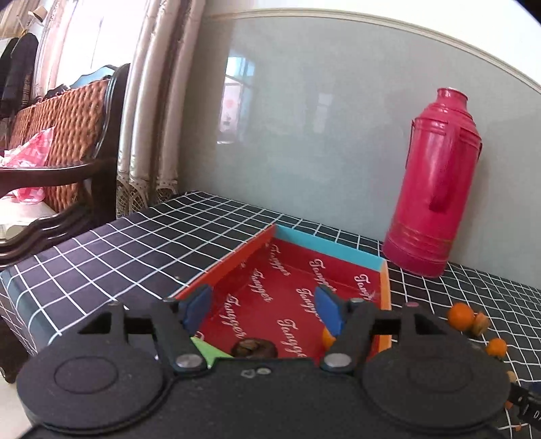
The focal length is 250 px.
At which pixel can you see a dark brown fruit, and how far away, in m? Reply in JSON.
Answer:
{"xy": [253, 348], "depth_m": 0.185}

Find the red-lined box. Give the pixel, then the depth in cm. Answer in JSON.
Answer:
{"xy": [351, 260], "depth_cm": 32.6}

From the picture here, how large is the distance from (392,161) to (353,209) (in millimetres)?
147

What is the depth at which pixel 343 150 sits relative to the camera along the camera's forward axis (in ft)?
1.745

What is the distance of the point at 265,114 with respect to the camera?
57.6 cm

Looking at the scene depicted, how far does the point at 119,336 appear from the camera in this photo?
0.066 m

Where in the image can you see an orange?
[327,337]

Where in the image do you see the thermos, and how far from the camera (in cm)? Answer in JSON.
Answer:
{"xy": [436, 182], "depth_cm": 34.2}

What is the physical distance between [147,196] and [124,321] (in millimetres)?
608

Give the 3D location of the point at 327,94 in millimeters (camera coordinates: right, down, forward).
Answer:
(143, -310, 509)

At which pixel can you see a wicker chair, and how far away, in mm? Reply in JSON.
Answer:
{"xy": [57, 141], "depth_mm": 690}

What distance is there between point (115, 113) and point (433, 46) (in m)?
0.887

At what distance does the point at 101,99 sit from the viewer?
597 mm

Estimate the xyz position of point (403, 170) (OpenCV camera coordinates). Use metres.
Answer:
(0.308, -0.132, 0.491)

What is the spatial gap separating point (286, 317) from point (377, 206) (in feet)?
1.272

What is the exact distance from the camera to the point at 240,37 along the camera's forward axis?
0.536m

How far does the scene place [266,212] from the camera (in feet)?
1.924

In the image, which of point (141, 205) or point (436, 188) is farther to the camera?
point (141, 205)

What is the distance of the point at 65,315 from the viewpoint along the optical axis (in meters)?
0.186

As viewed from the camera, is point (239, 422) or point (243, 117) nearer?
point (239, 422)

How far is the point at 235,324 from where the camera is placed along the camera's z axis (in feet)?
0.787
